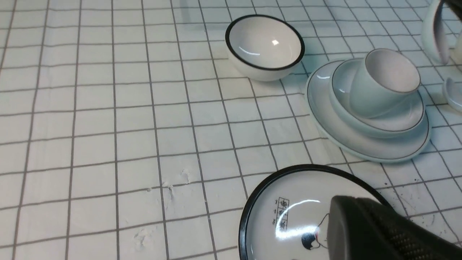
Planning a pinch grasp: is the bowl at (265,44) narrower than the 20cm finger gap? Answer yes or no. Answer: yes
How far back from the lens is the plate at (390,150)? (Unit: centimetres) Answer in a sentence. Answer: The plate at (390,150) lies at roughly 43.3cm from the camera.
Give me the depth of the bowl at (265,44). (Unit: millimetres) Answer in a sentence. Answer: The z-distance from the camera to the bowl at (265,44) is 493mm.
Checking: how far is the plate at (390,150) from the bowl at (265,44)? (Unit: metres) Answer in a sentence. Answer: Measured point to point, the plate at (390,150) and the bowl at (265,44) are 0.231m apart.
